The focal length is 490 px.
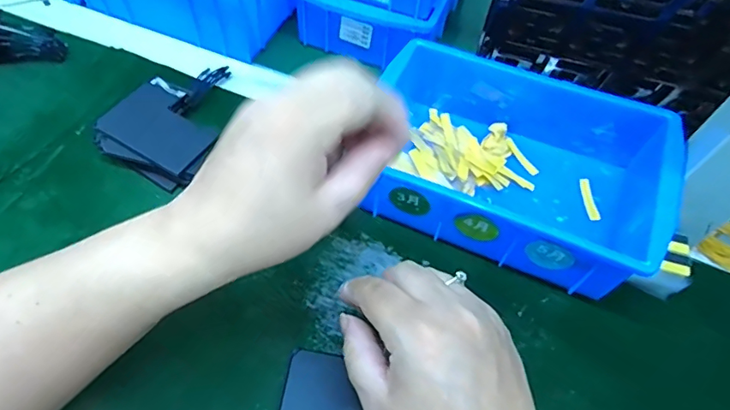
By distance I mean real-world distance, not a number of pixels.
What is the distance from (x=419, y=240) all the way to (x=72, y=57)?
1.196 ft

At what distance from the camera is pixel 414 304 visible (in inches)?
8.88

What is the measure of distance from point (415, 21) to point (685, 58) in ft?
0.639

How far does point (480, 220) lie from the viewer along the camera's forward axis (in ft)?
1.062

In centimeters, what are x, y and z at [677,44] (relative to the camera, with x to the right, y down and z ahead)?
(21.1, -10.9, 35.5)

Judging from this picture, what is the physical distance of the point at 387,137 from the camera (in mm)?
238

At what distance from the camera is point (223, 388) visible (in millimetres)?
292

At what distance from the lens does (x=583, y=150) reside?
400 mm

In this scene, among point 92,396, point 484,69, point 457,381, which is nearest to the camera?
point 457,381

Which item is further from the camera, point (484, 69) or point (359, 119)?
point (484, 69)

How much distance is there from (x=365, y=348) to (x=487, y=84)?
250 millimetres

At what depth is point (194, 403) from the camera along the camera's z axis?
11.26 inches

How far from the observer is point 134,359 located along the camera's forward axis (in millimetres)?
296

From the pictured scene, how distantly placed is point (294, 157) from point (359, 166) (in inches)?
1.60

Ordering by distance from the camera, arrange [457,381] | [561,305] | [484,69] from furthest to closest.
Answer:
1. [484,69]
2. [561,305]
3. [457,381]

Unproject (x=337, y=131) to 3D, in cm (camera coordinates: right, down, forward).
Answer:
(-1.2, -3.1, 20.6)

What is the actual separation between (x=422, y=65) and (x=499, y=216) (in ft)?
0.488

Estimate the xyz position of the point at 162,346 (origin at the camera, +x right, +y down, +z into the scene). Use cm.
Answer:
(-12.8, 8.9, 30.0)

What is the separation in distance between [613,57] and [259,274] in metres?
0.305

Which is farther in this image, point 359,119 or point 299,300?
point 299,300

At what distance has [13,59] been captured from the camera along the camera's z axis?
1.418 ft

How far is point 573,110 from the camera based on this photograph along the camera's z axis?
1.274ft

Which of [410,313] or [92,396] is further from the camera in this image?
[92,396]
